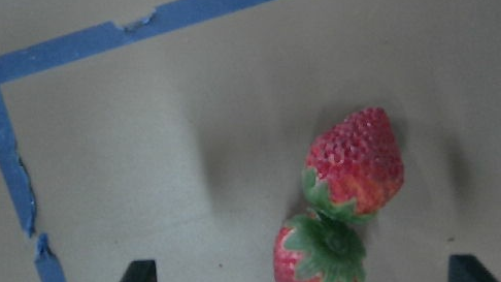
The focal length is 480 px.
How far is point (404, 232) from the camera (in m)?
0.18
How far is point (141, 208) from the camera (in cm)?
18.2
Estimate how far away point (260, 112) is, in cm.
17.6
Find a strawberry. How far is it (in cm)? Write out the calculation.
Location: (355, 166)
Opposite edges: (303, 186), (399, 153)
Span in pixels = √((399 - 303)² + (186 - 153)²) = 102 px
Actual span ≈ 3.4 cm
Distance = focal length · actual span / span in pixels = 480 · 3.4 / 102 = 16.0 cm
